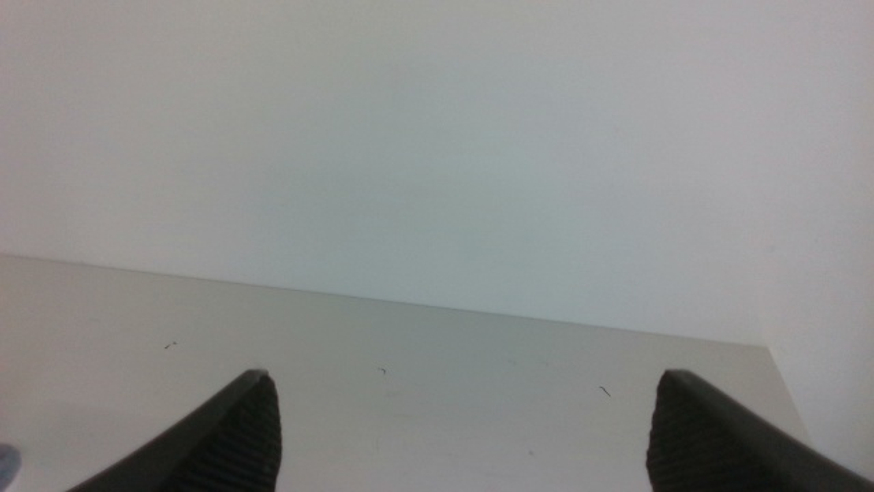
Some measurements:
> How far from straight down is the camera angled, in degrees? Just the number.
66
